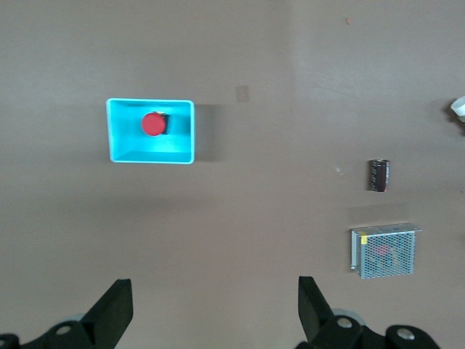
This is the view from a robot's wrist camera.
I'm about to grab the button located at (151, 123). How wide is it? Tell me briefly.

Maybe 4.0 cm.

Length of the straight line joining the box located at (121, 135) and the button located at (151, 123)? Answer in a sentence.

It's about 8.7 cm.

